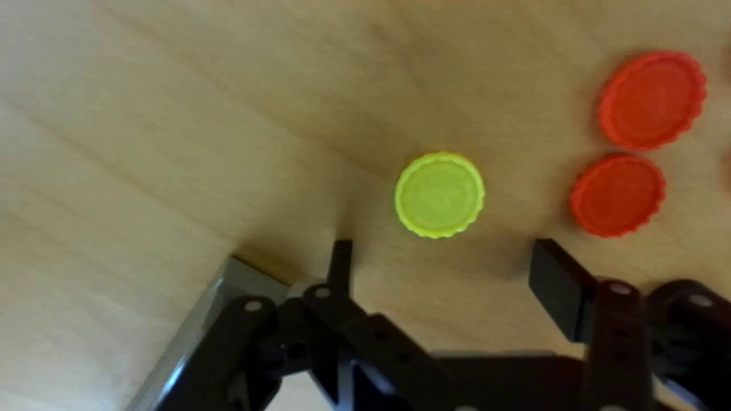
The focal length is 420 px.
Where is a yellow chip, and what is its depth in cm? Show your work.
Location: (440, 196)
Opposite edges: (394, 195), (485, 195)
Apparent size = 485 - 394 = 91 px
Physical size ~ 3.2 cm
Distance from the camera = focal length * physical size / apparent size = 420 * 3.2 / 91 = 14.8 cm
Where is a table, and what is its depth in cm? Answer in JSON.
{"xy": [143, 172], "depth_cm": 15.2}
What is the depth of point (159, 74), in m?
0.137
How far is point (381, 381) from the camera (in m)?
0.082
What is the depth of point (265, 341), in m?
0.106
